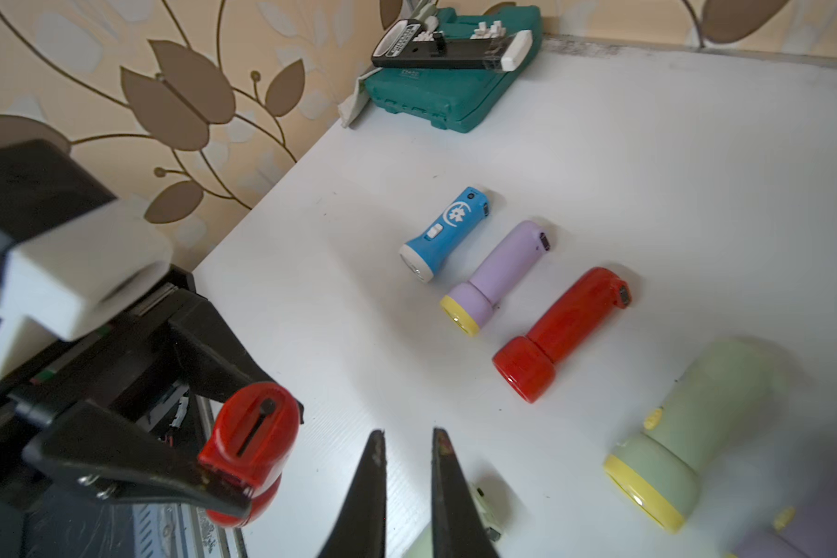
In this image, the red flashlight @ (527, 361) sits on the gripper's right.
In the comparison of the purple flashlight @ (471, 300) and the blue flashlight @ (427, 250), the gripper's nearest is the purple flashlight.
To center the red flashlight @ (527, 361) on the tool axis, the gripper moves 0.093 m right and 0.083 m down.
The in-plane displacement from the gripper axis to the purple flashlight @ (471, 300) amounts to 0.056 m right and 0.064 m down.
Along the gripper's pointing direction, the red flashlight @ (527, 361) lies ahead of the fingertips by 0.133 m.
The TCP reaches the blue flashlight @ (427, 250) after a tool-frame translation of 0.018 m right, 0.044 m down and 0.254 m forward.
